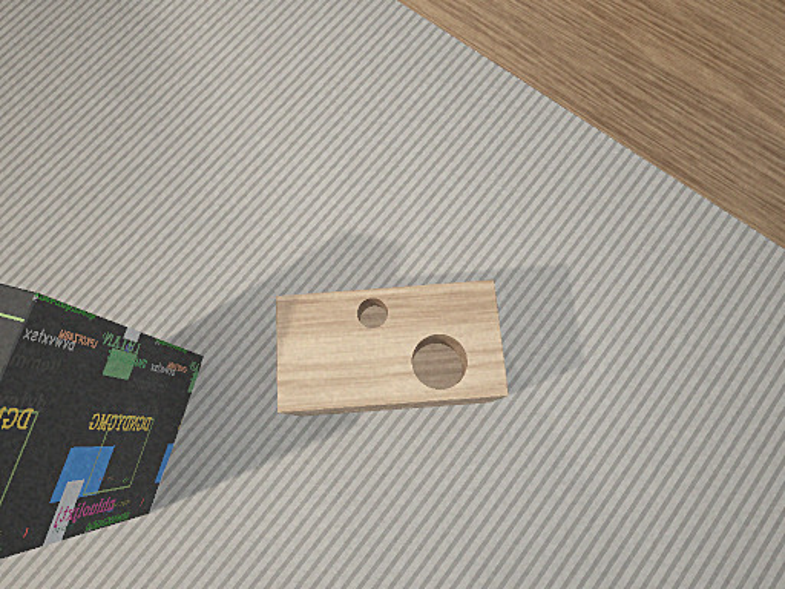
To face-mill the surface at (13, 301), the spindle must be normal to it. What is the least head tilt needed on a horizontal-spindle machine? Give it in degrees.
Approx. 90°.
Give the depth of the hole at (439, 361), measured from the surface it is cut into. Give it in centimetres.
Approx. 3.6 cm.
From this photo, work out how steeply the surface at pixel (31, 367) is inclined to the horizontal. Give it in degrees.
Approx. 90°.
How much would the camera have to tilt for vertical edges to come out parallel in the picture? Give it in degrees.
Approx. 75°.
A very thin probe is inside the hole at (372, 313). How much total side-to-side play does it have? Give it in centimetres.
Approx. 2.0 cm.
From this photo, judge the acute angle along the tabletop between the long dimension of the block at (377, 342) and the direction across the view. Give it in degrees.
Approx. 4°.
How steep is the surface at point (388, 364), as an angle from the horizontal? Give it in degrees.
Approx. 0°.
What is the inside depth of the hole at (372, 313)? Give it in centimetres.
Approx. 2.2 cm.
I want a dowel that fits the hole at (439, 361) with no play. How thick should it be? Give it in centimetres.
Approx. 3.6 cm.
